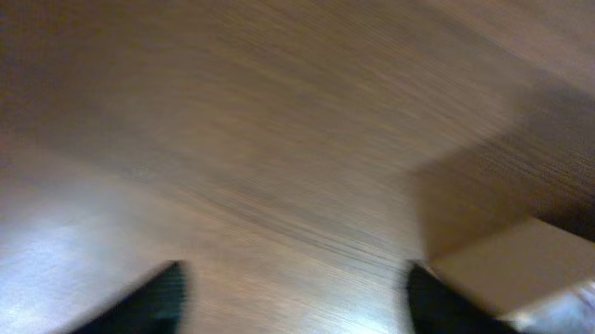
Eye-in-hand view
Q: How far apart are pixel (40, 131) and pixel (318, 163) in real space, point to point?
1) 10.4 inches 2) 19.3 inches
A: 1
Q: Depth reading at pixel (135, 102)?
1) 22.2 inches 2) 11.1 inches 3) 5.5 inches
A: 2
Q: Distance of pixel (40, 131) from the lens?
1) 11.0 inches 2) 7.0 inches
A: 1
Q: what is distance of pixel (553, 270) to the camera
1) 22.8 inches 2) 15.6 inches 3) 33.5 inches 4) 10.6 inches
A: 4
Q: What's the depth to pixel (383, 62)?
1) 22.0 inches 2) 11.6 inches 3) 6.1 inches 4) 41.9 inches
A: 2
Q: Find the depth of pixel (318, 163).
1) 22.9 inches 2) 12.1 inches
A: 2
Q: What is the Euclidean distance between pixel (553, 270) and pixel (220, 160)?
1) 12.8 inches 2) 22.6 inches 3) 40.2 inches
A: 1
